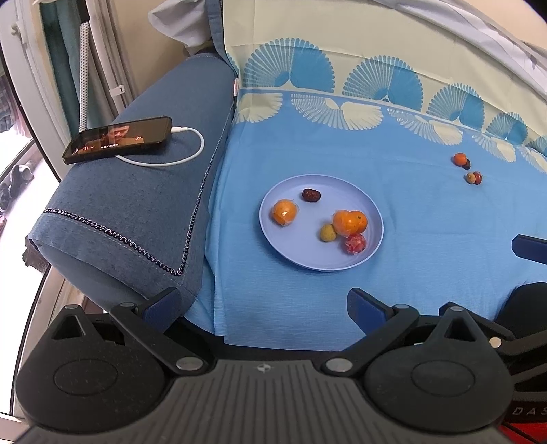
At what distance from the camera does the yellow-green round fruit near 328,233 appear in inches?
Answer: about 14.8 in
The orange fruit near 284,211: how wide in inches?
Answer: about 1.6 in
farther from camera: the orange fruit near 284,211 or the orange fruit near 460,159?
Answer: the orange fruit near 460,159
